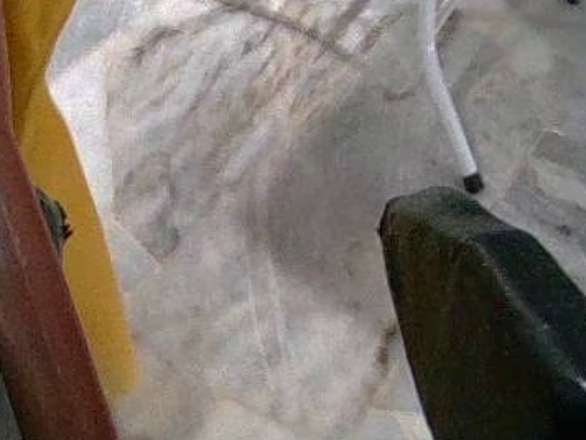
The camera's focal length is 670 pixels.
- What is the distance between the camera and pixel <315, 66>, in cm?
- Pixel <315, 66> sits about 108 cm away.
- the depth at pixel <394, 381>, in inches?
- Looks like 35 in.
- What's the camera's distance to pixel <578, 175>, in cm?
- Looks like 113 cm.
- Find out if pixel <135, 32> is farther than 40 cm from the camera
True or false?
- true
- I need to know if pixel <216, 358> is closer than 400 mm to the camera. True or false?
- false
